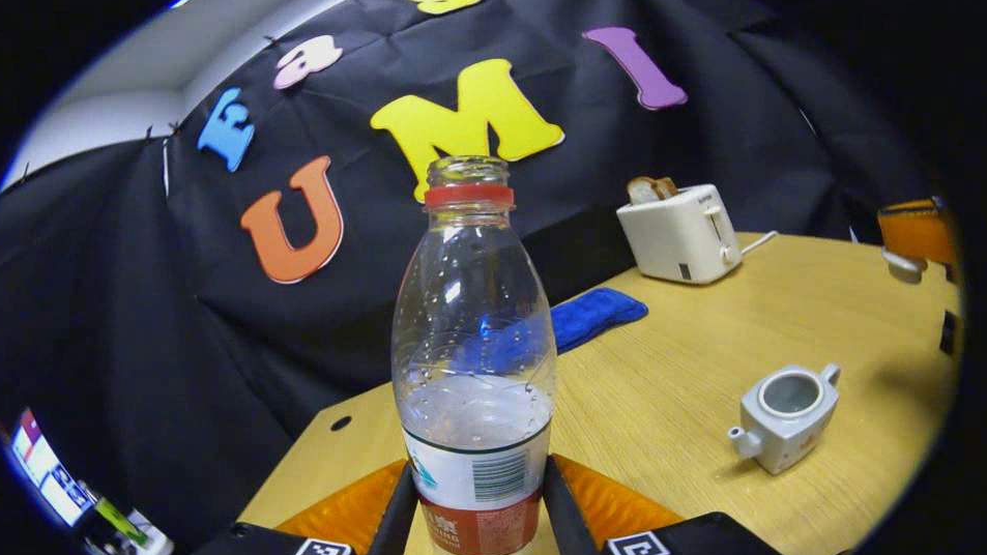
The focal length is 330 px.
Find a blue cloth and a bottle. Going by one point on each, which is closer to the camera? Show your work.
Blue cloth: at (582, 328), depth ≈ 46.3 cm
Bottle: at (471, 321), depth ≈ 9.4 cm
Comparison: 9.4 < 46.3
Closer: bottle
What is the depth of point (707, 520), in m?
0.064
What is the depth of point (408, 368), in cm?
10.1
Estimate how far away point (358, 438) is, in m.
0.495
